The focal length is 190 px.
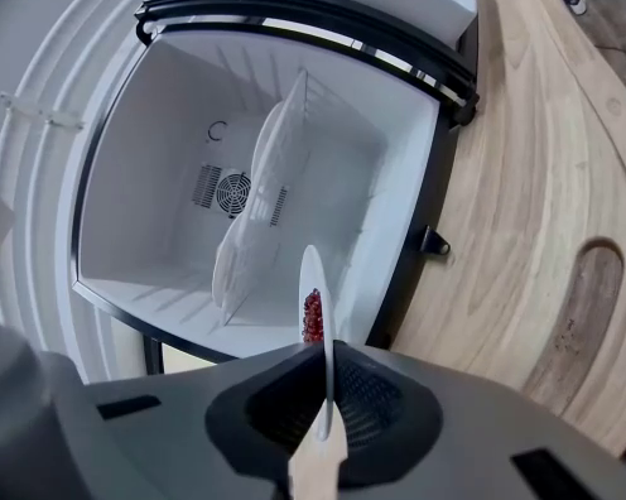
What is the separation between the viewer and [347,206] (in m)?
0.39

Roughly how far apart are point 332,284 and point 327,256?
0.198ft

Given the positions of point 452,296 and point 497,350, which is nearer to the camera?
point 497,350

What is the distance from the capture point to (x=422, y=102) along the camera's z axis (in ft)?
0.59

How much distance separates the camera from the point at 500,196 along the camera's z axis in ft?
0.40

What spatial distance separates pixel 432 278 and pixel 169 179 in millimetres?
482

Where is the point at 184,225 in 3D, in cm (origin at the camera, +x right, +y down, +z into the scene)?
(-28.1, -5.3, 38.1)

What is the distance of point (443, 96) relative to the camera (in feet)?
0.56

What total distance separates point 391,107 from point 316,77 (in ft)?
0.36

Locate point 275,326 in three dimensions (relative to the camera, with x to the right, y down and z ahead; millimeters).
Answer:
(-58, 116, 280)

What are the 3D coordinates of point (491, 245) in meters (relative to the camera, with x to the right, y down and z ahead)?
(0.155, -0.004, 0.125)

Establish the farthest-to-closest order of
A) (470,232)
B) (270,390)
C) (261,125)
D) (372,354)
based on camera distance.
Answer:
1. (261,125)
2. (470,232)
3. (372,354)
4. (270,390)

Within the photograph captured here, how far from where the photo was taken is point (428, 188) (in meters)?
0.19

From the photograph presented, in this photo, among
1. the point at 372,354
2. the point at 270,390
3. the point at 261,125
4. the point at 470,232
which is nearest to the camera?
the point at 270,390

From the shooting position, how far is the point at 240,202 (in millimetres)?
376

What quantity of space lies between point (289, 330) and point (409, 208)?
0.24 metres

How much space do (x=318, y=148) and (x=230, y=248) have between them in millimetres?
280

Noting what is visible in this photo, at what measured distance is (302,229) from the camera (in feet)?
1.30

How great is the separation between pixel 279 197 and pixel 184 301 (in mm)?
255

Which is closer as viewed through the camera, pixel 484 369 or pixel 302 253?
pixel 484 369

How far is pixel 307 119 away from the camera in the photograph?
31.6cm

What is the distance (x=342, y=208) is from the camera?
1.280ft

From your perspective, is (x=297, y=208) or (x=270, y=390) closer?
(x=270, y=390)
